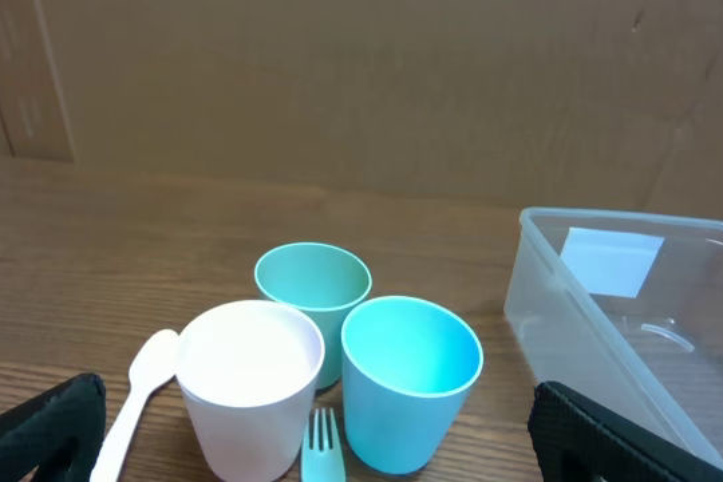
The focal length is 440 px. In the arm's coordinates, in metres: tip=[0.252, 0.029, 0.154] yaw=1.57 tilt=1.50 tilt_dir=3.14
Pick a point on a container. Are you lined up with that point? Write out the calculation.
Container: pixel (628, 301)
Spot straight below the gripper: below the picture
Gap right in the picture ≈ 0.287 m
Gap up in the picture ≈ 0.243 m
Picture right, in the arm's axes = (cos(yaw), sin(yaw)) = (cos(1.57), sin(1.57)) = (0.001, 1.000)
Picture up, in the arm's axes = (-sin(yaw), cos(yaw)) = (-1.000, 0.001)
Move = gap right * picture right + gap up * picture up = 0.287 * (0.001, 1.000) + 0.243 * (-1.000, 0.001) = (-0.243, 0.287) m
New position = tip + move = (0.252, 0.029) + (-0.243, 0.287) = (0.009, 0.316) m
Distance to move = sqrt((-0.243)^2 + 0.287^2) = 0.376 m
Lined up (within 0.02 m)? 0.376 >= 0.02, so no
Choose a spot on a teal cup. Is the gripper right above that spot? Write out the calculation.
Teal cup: pixel (414, 354)
Spot straight below the gripper: below the picture
Gap right in the picture ≈ 0.069 m
Gap up in the picture ≈ 0.140 m
Picture right, in the arm's axes = (cos(yaw), sin(yaw)) = (cos(1.57), sin(1.57)) = (0.001, 1.000)
Picture up, in the arm's axes = (-sin(yaw), cos(yaw)) = (-1.000, 0.001)
Move = gap right * picture right + gap up * picture up = 0.069 * (0.001, 1.000) + 0.140 * (-1.000, 0.001) = (-0.140, 0.069) m
New position = tip + move = (0.252, 0.029) + (-0.140, 0.069) = (0.112, 0.098) m
Distance to move = sqrt((-0.140)^2 + 0.069^2) = 0.156 m
Lined up (within 0.02 m)? 0.156 >= 0.02, so no
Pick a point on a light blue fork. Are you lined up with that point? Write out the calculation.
Light blue fork: pixel (322, 455)
Spot straight below the gripper: below the picture
Gap right in the picture ≈ 0.013 m
Gap up in the picture ≈ 0.094 m
Picture right, in the arm's axes = (cos(yaw), sin(yaw)) = (cos(1.57), sin(1.57)) = (0.001, 1.000)
Picture up, in the arm's axes = (-sin(yaw), cos(yaw)) = (-1.000, 0.001)
Move = gap right * picture right + gap up * picture up = 0.013 * (0.001, 1.000) + 0.094 * (-1.000, 0.001) = (-0.094, 0.013) m
New position = tip + move = (0.252, 0.029) + (-0.094, 0.013) = (0.158, 0.042) m
Distance to move = sqrt((-0.094)^2 + 0.013^2) = 0.095 m
Lined up (within 0.02 m)? 0.095 >= 0.02, so no
